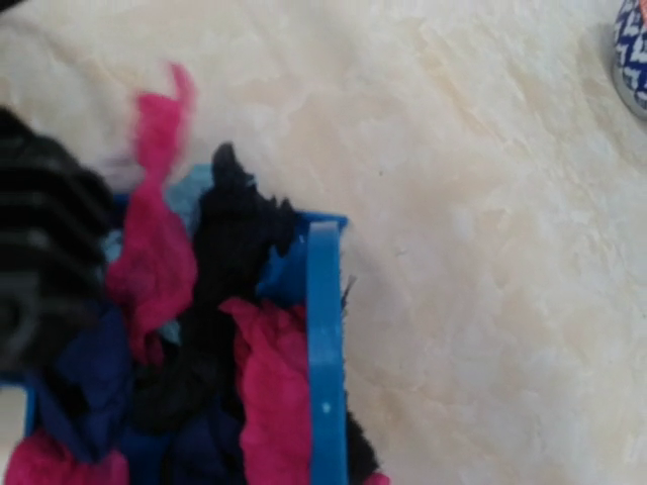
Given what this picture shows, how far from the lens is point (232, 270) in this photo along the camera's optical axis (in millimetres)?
180

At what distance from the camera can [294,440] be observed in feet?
0.490

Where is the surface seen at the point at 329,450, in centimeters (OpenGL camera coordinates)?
(0.2, -4.7, -11.2)

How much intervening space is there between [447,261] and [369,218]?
4.1 centimetres

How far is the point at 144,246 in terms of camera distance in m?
0.153

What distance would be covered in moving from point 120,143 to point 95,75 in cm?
3.3

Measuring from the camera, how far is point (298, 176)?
0.216 m

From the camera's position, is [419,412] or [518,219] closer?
[419,412]

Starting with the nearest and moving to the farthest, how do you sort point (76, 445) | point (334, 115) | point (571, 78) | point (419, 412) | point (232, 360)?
point (76, 445), point (232, 360), point (419, 412), point (334, 115), point (571, 78)

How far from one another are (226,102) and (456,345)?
5.70 inches

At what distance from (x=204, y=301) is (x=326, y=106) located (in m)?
0.107

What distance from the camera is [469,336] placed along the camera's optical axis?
8.81 inches

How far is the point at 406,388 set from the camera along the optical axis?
209 mm

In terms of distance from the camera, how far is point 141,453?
6.40 inches

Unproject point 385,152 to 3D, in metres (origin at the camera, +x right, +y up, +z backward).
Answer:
(0.031, 0.042, -0.233)

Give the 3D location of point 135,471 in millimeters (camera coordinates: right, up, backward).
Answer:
(-62, -77, -160)

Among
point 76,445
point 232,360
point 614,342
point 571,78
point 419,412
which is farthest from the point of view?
point 571,78

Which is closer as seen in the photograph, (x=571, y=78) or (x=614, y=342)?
(x=614, y=342)

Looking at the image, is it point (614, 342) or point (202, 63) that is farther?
point (614, 342)

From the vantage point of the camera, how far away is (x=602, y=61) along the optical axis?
30.5 cm

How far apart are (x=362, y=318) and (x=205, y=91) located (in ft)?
0.381

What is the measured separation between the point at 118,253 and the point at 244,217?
46 mm

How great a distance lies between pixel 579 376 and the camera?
239 millimetres
